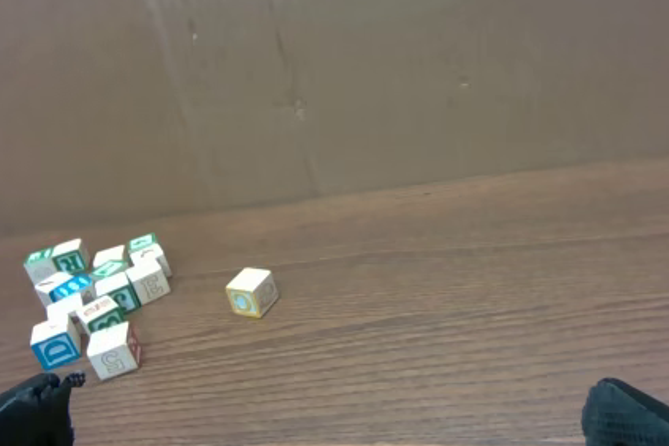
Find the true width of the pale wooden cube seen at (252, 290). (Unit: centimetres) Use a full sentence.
Edge to edge, the pale wooden cube seen at (252, 290) spans 4.4 cm.

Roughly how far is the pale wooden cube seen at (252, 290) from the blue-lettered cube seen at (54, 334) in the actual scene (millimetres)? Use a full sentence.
Measured in 3D, the distance from the pale wooden cube seen at (252, 290) to the blue-lettered cube seen at (54, 334) is 171 mm.

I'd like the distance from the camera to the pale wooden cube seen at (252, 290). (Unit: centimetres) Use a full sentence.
The pale wooden cube seen at (252, 290) has a depth from the camera of 43.2 cm.

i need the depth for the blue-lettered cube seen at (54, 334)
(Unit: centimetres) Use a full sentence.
The distance from the camera to the blue-lettered cube seen at (54, 334) is 43.0 cm.

